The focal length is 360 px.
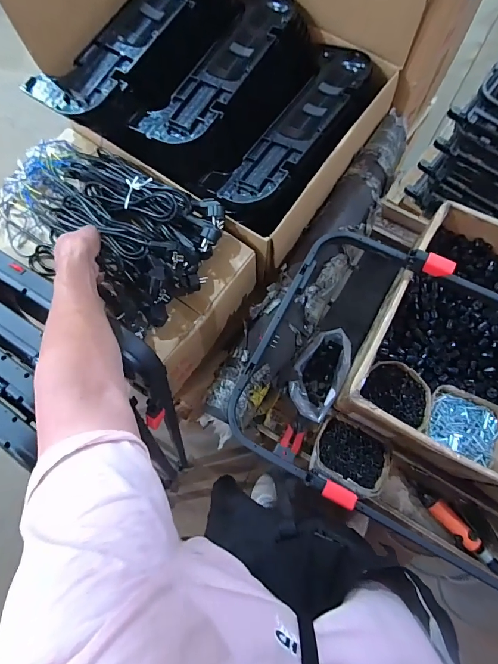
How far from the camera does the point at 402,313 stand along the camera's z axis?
87.2 centimetres

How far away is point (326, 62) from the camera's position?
0.860m

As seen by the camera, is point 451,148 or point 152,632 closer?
point 152,632

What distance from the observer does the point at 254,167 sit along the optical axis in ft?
2.525

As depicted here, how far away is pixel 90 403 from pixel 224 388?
0.363 meters

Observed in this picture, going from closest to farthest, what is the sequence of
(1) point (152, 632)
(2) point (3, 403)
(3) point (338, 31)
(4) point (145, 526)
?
1. (1) point (152, 632)
2. (4) point (145, 526)
3. (2) point (3, 403)
4. (3) point (338, 31)

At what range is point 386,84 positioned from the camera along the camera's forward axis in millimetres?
824

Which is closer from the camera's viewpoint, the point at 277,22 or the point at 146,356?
the point at 146,356

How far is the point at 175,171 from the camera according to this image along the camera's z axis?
79.7 cm

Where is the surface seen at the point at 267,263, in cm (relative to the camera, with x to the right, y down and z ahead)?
(3.9, -14.8, 78.9)

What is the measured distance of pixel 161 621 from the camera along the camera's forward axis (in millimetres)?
202

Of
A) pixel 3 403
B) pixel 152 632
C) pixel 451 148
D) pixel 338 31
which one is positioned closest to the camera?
pixel 152 632

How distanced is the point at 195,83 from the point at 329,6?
357 mm

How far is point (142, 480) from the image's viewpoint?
0.309 m

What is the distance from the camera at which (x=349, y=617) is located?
30.7 centimetres

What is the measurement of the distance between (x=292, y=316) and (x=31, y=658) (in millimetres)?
631

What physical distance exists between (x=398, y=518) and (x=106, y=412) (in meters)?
0.742

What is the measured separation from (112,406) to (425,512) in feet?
2.545

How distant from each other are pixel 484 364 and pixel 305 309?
437 mm

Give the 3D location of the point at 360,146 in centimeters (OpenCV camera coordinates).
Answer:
(26.8, -44.7, 87.8)

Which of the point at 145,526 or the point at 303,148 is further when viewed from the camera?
the point at 303,148

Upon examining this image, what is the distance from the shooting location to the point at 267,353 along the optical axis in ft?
2.354

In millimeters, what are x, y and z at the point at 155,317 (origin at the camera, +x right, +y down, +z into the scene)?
(-171, -27, 664)
